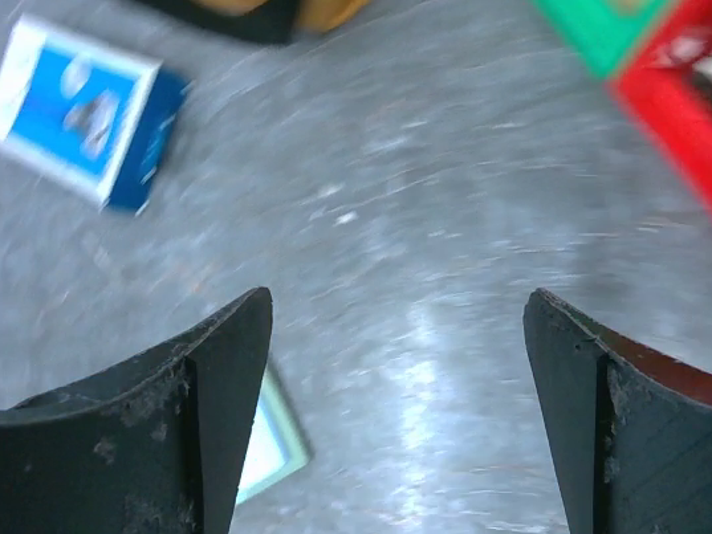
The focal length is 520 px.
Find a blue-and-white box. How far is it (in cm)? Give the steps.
Position in the image: (82, 109)
Opposite edges: (57, 181), (105, 43)
Span in the image = √((105 − 57)² + (181 − 43)²) = 146 px
True span ≈ 11.8 cm
Distance = focal length × true span ÷ span in the image = 520 × 11.8 ÷ 146 = 42.0 cm
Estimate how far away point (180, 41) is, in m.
0.426
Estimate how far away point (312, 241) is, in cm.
35.8
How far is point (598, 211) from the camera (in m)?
0.291
